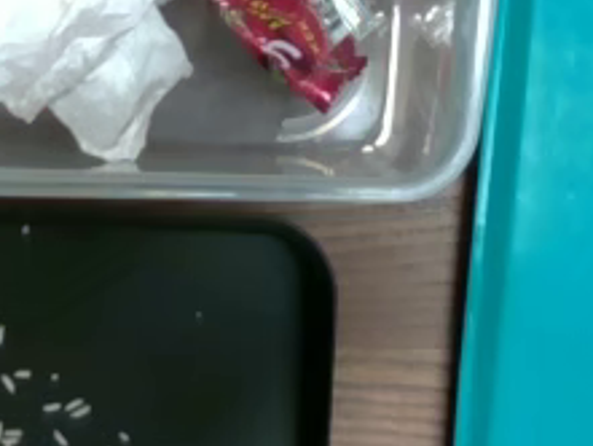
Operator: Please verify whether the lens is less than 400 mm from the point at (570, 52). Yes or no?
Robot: Yes
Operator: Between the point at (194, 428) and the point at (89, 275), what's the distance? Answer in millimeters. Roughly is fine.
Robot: About 67 mm apart.
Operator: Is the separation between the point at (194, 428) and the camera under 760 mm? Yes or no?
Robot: Yes
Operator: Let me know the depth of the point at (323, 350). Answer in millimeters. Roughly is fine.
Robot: It's 317 mm away.
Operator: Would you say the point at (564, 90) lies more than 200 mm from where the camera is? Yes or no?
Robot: Yes
